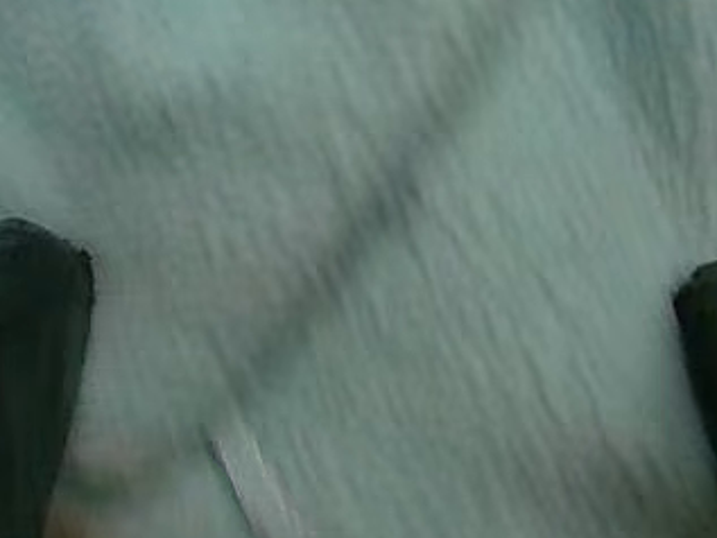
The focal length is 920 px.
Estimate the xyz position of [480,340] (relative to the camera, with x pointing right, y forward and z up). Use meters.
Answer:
(0.012, 0.096, -0.007)

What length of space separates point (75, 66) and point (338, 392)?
4.1cm

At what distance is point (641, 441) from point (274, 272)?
0.041m

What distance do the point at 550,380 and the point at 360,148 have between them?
0.030 metres

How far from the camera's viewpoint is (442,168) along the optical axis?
92mm

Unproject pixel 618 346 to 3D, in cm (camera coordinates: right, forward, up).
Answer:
(2.6, 9.6, -0.8)

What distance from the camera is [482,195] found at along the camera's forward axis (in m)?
0.093

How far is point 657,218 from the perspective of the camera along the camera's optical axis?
0.096 m

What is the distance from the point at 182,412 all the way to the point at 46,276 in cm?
2.5

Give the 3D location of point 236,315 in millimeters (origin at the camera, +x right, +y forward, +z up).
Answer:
(-13, 100, -5)

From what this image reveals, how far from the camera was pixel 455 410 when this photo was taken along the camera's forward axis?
0.097 m

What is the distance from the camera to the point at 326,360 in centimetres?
9.5

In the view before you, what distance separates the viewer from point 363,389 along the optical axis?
0.096 m

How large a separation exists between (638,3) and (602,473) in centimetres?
4.7

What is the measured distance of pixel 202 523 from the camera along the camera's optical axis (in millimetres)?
104

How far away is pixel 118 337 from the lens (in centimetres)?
9.8

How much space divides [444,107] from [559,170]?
0.014 meters

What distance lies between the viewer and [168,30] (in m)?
0.080
